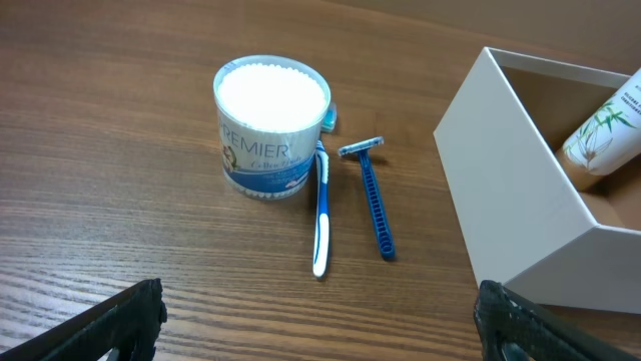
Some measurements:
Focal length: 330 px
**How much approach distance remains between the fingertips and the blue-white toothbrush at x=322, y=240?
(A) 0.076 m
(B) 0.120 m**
(B) 0.120 m

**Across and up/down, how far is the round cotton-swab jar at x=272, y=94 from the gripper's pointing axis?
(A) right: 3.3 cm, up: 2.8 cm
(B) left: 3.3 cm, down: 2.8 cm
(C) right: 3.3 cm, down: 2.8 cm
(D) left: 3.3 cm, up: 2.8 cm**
(D) left: 3.3 cm, up: 2.8 cm

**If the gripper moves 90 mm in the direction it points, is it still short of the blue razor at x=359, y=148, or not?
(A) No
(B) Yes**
(B) Yes

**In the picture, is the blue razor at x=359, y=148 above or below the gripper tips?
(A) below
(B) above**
(B) above

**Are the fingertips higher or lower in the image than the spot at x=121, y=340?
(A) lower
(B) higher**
(B) higher

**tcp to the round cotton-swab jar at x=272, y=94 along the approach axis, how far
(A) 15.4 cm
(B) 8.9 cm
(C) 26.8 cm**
(A) 15.4 cm

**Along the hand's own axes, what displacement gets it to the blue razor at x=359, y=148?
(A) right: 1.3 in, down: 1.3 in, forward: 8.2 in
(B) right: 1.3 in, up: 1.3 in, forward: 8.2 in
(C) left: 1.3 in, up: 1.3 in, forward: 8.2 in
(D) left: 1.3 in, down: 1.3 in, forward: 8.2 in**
(A) right: 1.3 in, down: 1.3 in, forward: 8.2 in

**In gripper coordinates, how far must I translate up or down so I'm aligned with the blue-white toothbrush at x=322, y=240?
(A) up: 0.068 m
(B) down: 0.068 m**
(B) down: 0.068 m

